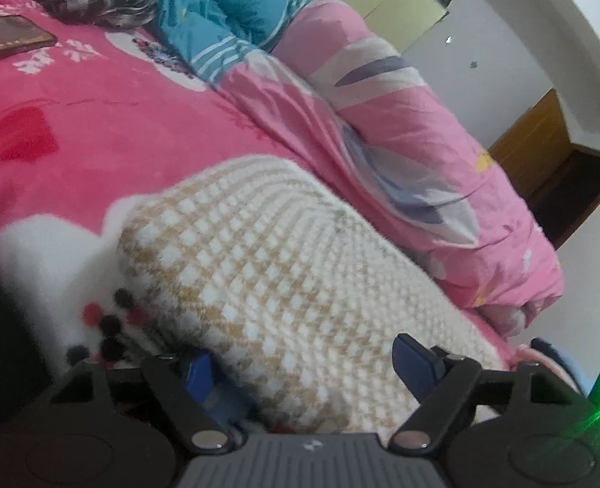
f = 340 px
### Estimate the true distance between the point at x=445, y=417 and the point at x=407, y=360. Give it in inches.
About 2.5 in.

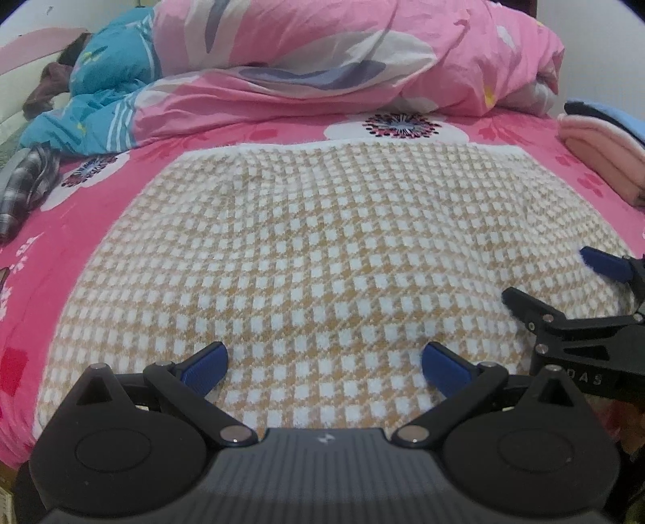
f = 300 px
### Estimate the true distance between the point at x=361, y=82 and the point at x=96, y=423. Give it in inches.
About 20.3 in.

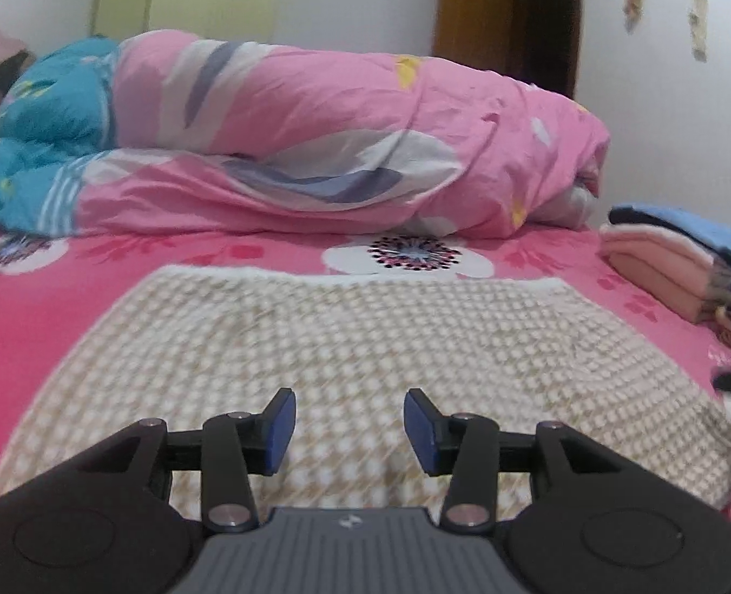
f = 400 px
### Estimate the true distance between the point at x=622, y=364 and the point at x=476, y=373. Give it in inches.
About 5.6 in.

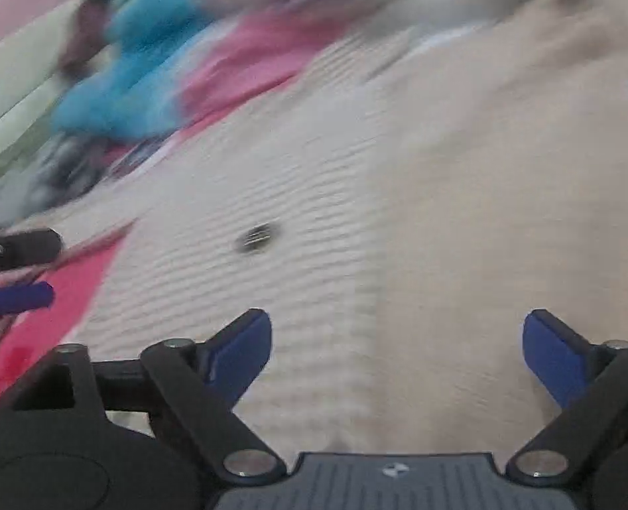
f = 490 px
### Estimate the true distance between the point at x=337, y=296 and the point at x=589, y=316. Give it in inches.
About 5.3 in.

